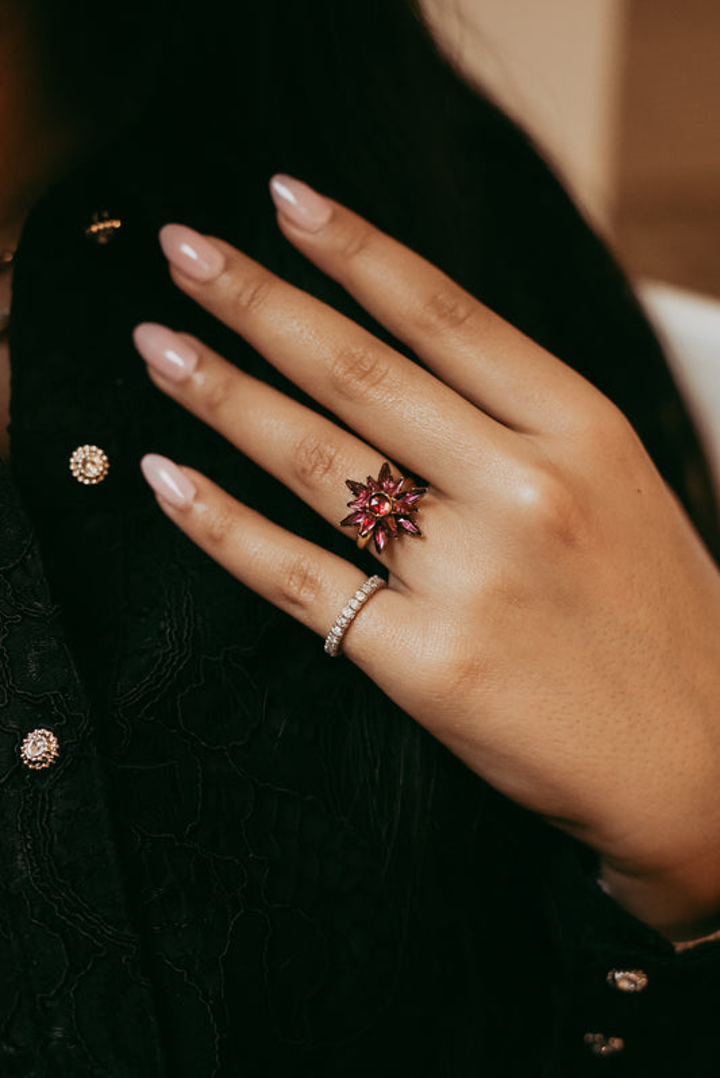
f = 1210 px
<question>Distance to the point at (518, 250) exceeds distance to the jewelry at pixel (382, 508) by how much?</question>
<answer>83 mm</answer>
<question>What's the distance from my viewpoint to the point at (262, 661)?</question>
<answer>271 mm</answer>
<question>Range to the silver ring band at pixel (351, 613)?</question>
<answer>256 mm</answer>
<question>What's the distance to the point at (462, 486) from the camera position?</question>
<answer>258 mm</answer>
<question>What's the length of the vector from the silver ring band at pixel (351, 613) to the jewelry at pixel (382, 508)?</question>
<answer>23 mm</answer>
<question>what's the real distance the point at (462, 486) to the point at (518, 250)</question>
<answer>109 mm</answer>
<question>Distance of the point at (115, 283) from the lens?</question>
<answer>287 mm</answer>
